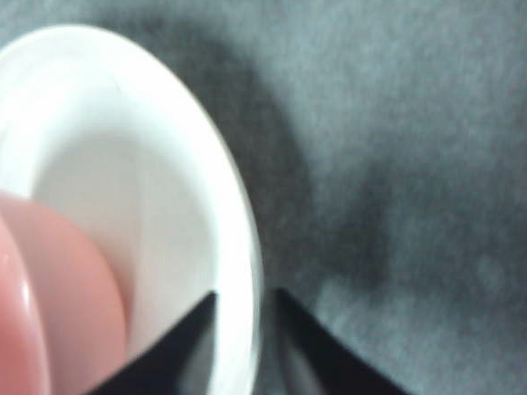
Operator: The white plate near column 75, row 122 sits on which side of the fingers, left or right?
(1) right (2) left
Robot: (2) left
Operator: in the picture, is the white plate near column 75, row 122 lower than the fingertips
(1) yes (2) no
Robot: (2) no
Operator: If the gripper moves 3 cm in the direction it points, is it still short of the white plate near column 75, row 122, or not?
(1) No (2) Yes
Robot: (2) Yes
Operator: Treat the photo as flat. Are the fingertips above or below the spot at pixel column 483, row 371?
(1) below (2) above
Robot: (2) above
